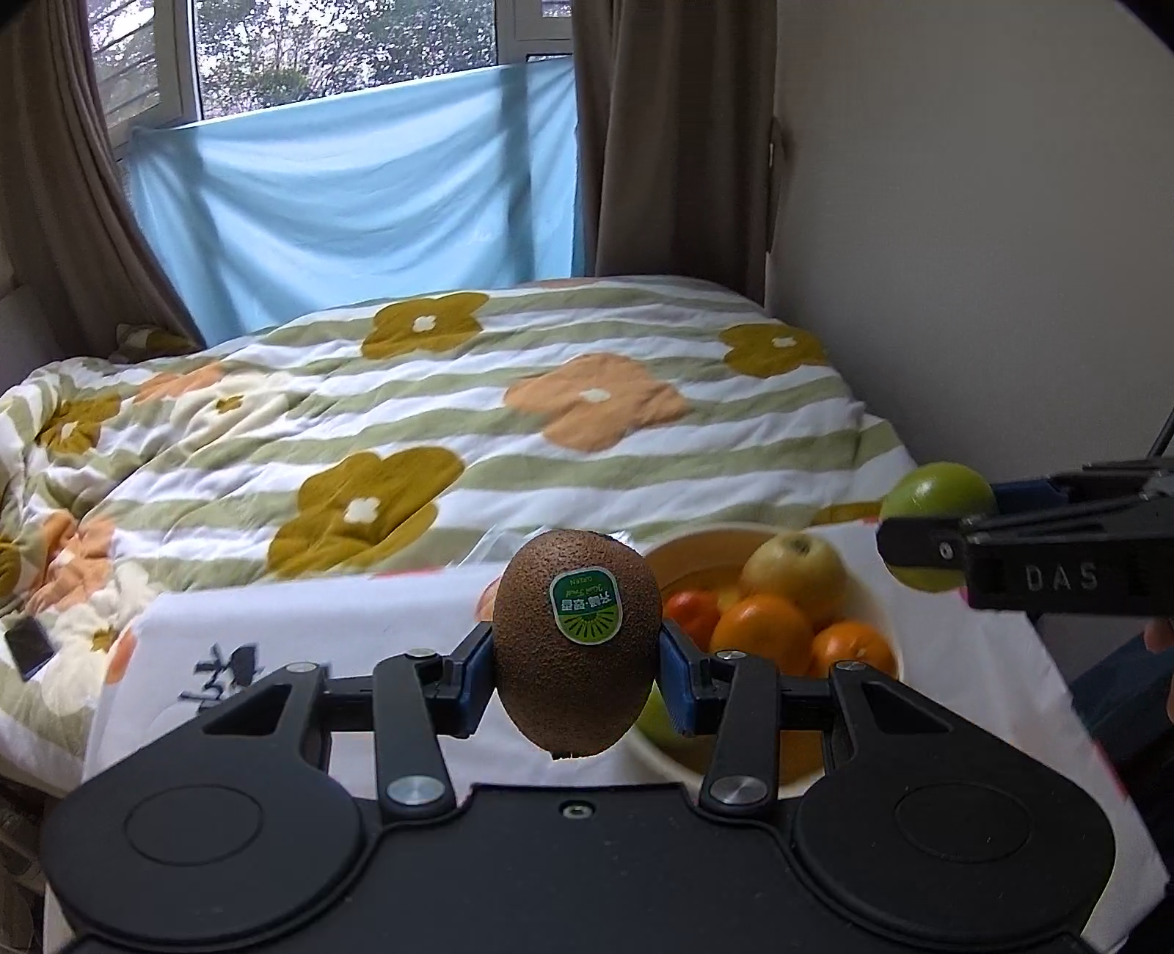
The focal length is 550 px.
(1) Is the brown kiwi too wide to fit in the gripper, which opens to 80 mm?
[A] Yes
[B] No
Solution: [B]
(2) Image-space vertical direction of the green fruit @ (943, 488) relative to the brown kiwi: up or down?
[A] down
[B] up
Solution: [B]
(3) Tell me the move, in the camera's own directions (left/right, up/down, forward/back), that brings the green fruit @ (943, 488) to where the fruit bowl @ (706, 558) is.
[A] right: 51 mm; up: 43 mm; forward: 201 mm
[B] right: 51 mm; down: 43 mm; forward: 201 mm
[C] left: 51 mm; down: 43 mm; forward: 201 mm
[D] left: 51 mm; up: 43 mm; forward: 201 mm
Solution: [C]
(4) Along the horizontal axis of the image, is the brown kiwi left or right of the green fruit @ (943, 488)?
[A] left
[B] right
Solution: [A]
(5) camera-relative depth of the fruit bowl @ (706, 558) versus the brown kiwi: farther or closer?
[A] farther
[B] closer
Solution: [A]
